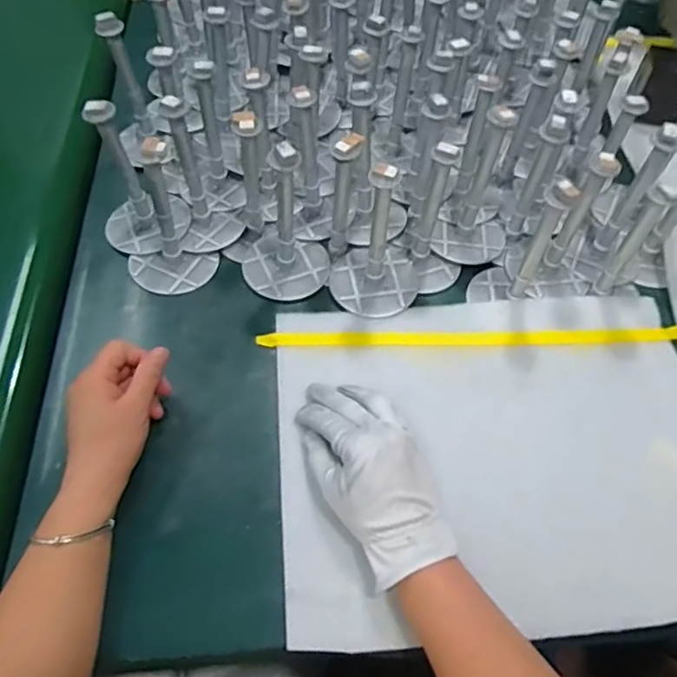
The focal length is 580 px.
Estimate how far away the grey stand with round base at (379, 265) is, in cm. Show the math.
Edge pixels: (397, 169), (341, 307)
Real span ≈ 14.5 cm
Apparent span = √((397 − 341)² + (307 − 169)²) = 149 px
Depth = focal length × real span ÷ apparent span = 580 × 14.5 ÷ 149 = 56.4 cm
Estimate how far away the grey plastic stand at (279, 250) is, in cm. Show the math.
Edge pixels: (296, 151), (256, 293)
Real span ≈ 14.4 cm
Apparent span = √((296 − 256)² + (293 − 151)²) = 148 px
Depth = focal length × real span ÷ apparent span = 580 × 14.4 ÷ 148 = 56.4 cm
